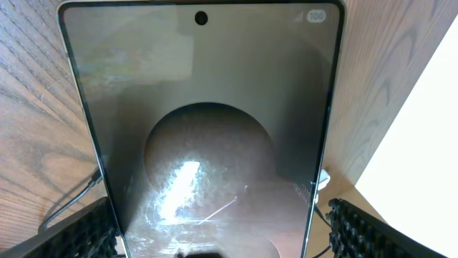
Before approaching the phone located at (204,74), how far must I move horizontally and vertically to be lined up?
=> Left: 0.3 inches, then up: 2.2 inches.
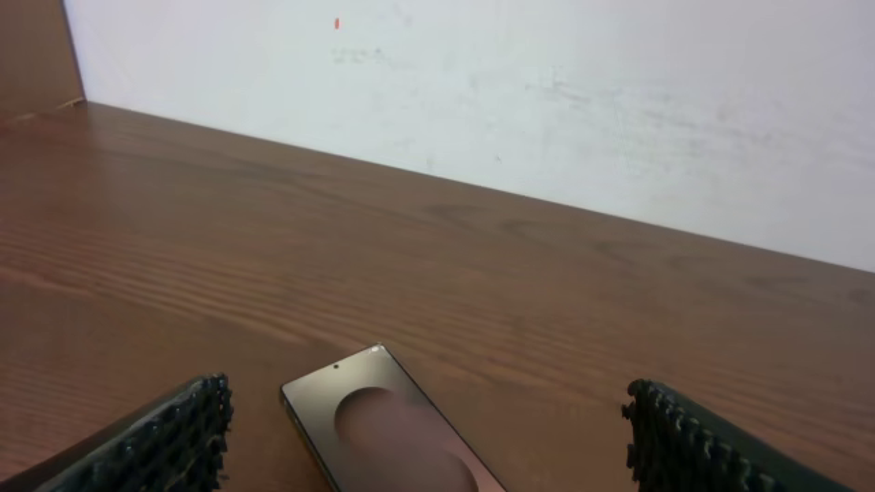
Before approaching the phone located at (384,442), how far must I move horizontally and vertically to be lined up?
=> Left: 1.3 inches, then down: 5.6 inches.
